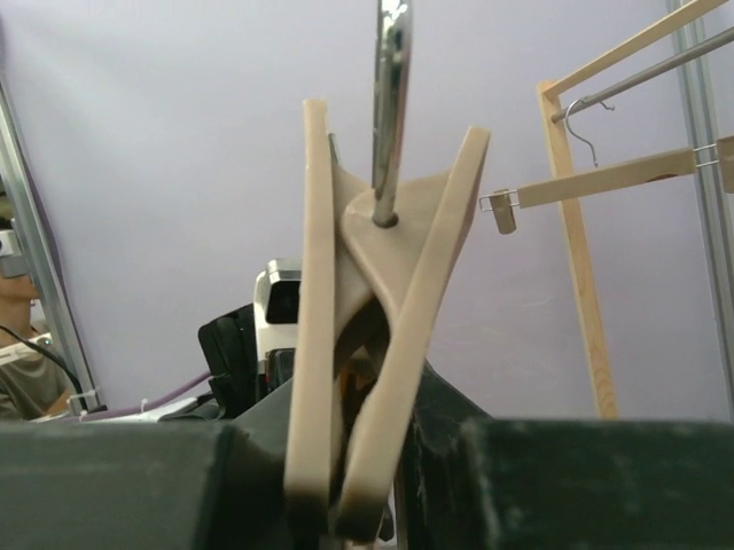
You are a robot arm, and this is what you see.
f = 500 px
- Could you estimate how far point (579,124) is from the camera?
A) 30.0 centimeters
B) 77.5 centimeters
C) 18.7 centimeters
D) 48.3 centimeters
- B
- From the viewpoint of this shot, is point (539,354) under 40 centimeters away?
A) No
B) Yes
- A
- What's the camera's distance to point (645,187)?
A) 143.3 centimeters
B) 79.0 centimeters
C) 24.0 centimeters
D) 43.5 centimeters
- B
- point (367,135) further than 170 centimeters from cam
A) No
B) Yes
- A
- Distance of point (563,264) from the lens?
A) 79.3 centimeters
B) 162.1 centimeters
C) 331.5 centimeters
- A
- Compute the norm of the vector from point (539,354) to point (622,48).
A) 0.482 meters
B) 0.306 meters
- A
